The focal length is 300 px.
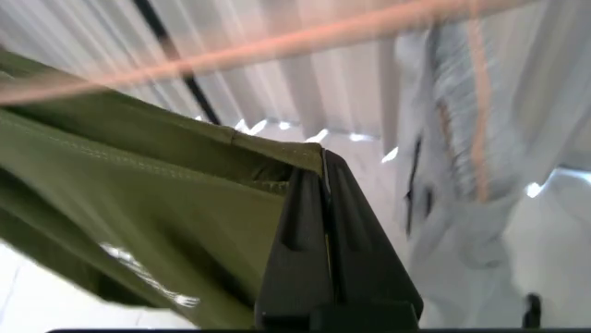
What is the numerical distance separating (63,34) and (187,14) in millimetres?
1065

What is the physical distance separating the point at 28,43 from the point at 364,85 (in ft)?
7.75

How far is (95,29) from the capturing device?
1595mm

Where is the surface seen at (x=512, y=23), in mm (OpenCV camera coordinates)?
(594, -391, 809)

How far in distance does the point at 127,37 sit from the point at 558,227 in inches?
81.38

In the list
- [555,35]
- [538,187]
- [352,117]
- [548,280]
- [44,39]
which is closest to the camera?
[555,35]

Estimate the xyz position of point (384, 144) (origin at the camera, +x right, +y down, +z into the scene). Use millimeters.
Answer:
(406, -98, 1355)

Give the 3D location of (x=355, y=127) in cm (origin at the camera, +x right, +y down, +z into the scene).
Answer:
(30.0, -19.6, 149.4)

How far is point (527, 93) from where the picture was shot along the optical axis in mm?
932

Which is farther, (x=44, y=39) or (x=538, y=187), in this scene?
(x=44, y=39)

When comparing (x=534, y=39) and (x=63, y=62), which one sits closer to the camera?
(x=534, y=39)

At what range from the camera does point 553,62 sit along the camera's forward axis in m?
0.84

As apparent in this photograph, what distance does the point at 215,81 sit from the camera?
1.58 meters

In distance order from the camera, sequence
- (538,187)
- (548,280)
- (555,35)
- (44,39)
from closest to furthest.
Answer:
1. (555,35)
2. (548,280)
3. (538,187)
4. (44,39)

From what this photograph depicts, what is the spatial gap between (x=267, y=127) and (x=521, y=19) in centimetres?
125.8

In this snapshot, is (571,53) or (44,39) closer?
(571,53)

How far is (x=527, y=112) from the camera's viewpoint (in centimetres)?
98.8

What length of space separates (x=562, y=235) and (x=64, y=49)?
2.77 meters

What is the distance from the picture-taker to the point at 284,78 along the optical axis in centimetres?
130.2

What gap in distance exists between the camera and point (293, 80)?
4.352 ft

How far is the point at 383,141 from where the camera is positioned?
134.0cm

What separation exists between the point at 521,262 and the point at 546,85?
0.58m

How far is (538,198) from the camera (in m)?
1.12
